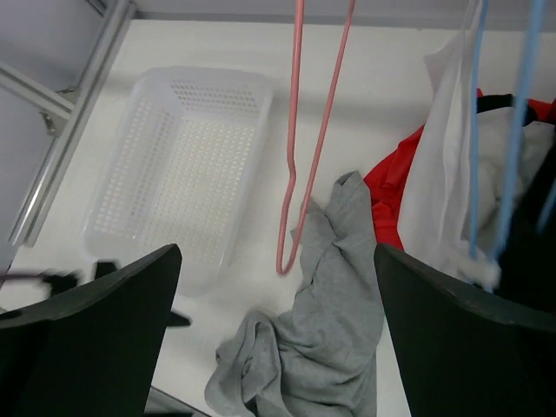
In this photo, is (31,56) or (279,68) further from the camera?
(31,56)

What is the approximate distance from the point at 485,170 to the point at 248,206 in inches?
13.91

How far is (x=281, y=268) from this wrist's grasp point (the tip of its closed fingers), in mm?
399

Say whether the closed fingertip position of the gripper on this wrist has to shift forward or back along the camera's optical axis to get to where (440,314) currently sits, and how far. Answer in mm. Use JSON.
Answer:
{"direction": "back", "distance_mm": 59}

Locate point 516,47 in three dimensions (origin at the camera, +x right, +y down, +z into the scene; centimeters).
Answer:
(36.9, -25.7, 52.2)

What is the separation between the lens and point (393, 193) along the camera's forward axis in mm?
494

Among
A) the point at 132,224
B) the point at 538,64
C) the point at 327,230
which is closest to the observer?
the point at 327,230

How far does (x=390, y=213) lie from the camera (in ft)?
1.485

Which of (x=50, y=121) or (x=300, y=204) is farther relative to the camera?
(x=50, y=121)

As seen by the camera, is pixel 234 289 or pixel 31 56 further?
pixel 31 56

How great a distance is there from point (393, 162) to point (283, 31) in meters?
0.354

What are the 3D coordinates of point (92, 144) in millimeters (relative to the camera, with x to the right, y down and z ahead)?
(-407, -149, 734)

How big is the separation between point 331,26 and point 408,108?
228mm

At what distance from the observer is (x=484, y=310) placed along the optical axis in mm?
77

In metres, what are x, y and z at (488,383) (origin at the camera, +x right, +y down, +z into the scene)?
(0.044, 0.036, 0.070)

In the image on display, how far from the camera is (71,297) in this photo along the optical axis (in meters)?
0.088

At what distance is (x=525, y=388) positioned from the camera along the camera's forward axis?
6.1cm

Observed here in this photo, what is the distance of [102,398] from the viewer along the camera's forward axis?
0.285ft

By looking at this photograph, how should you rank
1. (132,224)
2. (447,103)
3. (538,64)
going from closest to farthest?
(447,103) < (538,64) < (132,224)

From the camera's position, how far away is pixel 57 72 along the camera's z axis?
76.4 cm

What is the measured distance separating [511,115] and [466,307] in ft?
1.389

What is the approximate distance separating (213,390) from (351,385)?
0.189 m

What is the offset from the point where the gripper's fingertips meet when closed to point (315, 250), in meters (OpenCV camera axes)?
(0.051, 0.033, 0.308)

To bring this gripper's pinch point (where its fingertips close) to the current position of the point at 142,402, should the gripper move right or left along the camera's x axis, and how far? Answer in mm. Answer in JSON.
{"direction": "left", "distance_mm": 44}

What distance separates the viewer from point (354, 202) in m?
0.493

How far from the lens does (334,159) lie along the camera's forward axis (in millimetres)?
563

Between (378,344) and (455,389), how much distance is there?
1.402 feet
